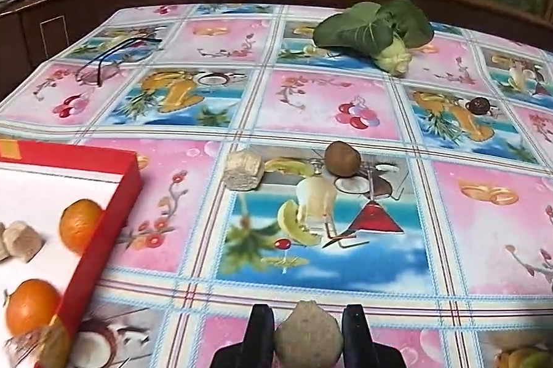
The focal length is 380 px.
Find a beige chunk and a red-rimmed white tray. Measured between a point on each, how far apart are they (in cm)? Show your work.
Beige chunk: pixel (244, 170), depth ≈ 23.9 cm
Red-rimmed white tray: pixel (114, 220), depth ≈ 20.4 cm
Offset across the image ≈ 8.0 cm
Depth offset = 23.9 - 20.4 = 3.5 cm
Distance = √(offset across the image² + depth offset²) = √(8.0² + 3.5²) = 8.7 cm
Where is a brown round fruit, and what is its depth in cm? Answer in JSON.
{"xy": [342, 158], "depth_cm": 25.4}
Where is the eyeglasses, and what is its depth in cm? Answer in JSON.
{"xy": [114, 54], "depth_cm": 41.4}
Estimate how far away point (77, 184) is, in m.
0.233
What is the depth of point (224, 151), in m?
0.279
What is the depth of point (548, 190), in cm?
28.4
